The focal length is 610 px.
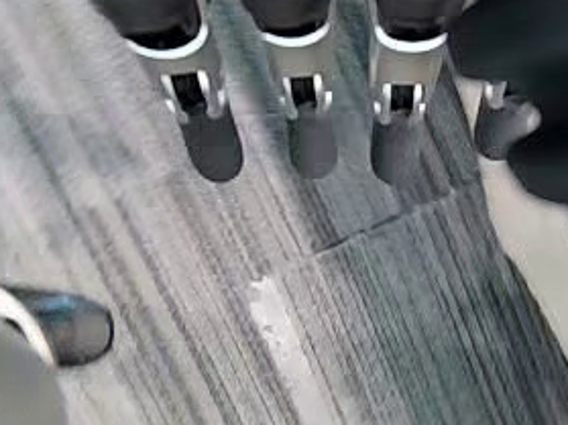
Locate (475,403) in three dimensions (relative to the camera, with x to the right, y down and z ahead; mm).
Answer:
(199, 199, 616)

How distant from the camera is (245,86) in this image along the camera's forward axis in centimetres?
58.0

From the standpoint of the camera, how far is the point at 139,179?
571 millimetres

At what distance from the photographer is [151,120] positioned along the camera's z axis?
573mm

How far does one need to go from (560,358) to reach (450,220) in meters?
0.19

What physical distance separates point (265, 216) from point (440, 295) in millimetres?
195

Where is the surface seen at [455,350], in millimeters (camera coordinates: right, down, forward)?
(176, 142, 612)

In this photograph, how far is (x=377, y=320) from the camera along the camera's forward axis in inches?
23.45

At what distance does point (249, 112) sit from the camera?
1.908 ft

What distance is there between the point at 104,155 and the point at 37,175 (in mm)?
58

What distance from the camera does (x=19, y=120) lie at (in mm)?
562

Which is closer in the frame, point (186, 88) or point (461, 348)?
point (186, 88)

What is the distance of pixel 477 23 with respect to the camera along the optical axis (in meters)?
0.06

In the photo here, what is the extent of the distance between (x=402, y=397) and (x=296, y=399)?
108 mm

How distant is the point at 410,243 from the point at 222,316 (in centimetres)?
19.4

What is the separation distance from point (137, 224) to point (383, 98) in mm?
439

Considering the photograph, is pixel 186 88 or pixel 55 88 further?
pixel 55 88

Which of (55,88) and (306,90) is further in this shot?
(55,88)

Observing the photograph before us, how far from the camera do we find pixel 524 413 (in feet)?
2.04

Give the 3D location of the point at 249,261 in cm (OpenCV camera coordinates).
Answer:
(-3.1, 4.6, 58.0)

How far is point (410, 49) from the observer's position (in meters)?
0.14
